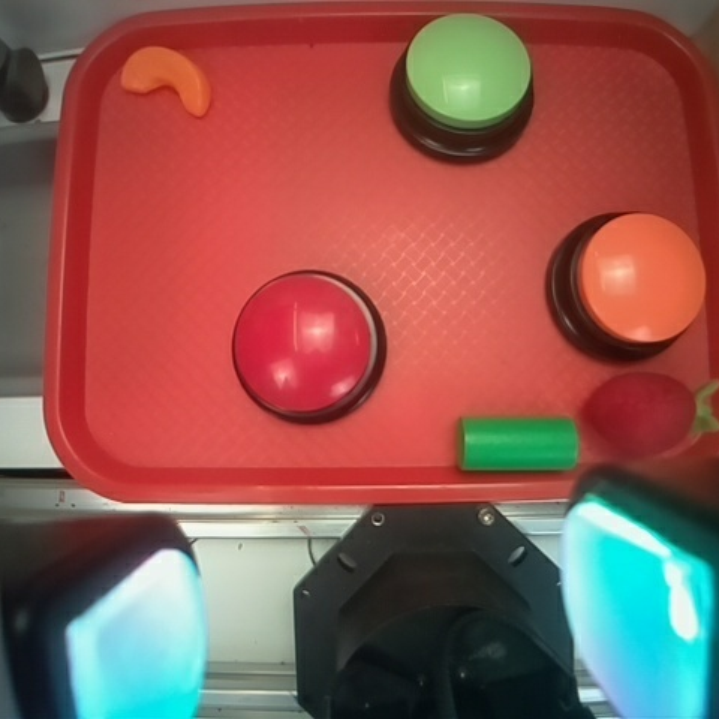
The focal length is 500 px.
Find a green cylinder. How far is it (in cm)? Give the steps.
Pixel: (517, 441)
Edges: (460, 444), (580, 444)
Size in pixels = 580 − 460 = 120 px
True size ≈ 6.4 cm
Depth = focal length × true size / size in pixels = 500 × 6.4 / 120 = 26.7 cm
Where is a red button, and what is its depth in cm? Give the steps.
Pixel: (306, 340)
Edges: (254, 293), (361, 400)
Size in pixels = √((361 − 254)² + (400 − 293)²) = 151 px
True size ≈ 8.1 cm
Depth = focal length × true size / size in pixels = 500 × 8.1 / 151 = 26.8 cm
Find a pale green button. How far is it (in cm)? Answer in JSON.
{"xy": [466, 71], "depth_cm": 26.4}
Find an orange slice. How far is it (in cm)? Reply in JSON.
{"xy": [165, 77], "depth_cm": 29.0}
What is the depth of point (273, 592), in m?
0.279
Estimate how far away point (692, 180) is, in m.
0.301
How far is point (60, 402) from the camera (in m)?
0.268
